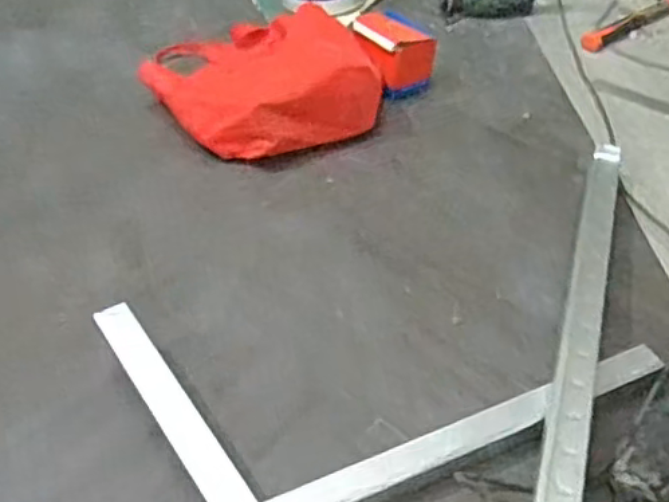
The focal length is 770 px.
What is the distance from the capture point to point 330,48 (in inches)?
48.22

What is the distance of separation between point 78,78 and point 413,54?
0.58 metres

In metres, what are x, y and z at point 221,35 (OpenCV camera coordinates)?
(-0.206, -0.393, 1.402)

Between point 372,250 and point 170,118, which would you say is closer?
point 372,250

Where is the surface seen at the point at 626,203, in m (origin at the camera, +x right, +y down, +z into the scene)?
(0.426, -0.070, 1.144)

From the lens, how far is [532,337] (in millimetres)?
984

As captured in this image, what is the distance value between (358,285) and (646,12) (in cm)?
100.3

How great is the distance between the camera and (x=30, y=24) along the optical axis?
1.48 meters

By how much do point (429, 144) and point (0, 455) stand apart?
78.1 cm

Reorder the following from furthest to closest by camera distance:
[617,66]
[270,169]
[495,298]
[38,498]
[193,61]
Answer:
[617,66], [193,61], [270,169], [495,298], [38,498]

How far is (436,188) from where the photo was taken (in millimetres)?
1172

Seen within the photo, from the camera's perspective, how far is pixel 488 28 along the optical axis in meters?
1.56

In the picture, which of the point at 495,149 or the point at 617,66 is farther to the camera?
the point at 617,66

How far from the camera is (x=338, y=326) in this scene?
956 mm

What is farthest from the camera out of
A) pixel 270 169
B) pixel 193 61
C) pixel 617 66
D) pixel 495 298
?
pixel 617 66

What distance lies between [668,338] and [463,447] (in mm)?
350

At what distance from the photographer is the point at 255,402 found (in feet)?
2.87

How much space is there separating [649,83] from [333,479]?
39.96 inches

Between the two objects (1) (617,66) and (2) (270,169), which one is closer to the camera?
(2) (270,169)

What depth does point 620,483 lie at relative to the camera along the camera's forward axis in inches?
31.07

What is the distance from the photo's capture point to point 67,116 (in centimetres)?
122.5

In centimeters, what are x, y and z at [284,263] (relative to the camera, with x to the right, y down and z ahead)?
(-6.6, 1.7, 102.4)

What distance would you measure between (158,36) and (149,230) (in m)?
0.54
